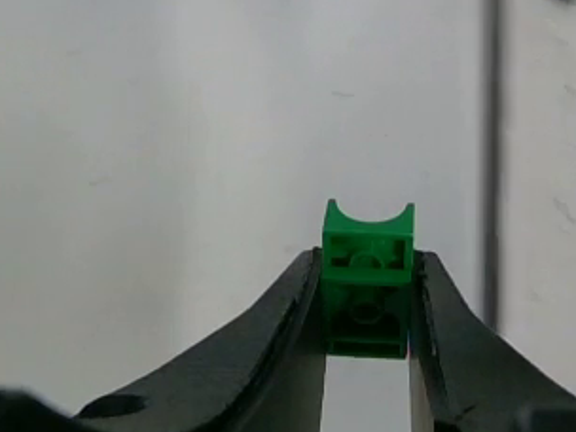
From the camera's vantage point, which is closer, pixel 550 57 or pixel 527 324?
pixel 527 324

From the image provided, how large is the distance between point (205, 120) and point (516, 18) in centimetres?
21.2

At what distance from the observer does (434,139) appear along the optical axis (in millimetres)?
436

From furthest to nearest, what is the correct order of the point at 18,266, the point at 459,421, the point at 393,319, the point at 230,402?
the point at 18,266 > the point at 393,319 > the point at 230,402 > the point at 459,421

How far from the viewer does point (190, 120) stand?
1.385 feet

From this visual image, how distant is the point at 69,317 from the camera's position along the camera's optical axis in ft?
1.27

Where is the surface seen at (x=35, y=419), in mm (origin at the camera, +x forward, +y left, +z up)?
(38, 12, -10)

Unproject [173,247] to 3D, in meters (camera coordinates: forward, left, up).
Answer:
(0.403, 0.059, -0.016)

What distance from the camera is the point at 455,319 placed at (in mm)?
103

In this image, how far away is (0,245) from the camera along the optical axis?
0.39 m

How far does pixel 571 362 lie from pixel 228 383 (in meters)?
0.36

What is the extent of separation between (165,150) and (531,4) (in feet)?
0.83

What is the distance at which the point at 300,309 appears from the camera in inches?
4.37

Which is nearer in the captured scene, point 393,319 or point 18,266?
point 393,319

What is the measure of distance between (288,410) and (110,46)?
0.39 m

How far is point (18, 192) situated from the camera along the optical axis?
0.40 metres

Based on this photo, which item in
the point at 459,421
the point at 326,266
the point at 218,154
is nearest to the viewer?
the point at 459,421

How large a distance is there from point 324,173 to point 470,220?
0.293 feet

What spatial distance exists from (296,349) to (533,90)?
1.307ft

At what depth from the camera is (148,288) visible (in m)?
0.40

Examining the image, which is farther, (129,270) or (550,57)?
(550,57)

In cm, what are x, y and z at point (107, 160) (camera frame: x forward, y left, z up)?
(41.1, 9.5, 3.0)

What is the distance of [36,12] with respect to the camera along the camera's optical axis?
0.43 m
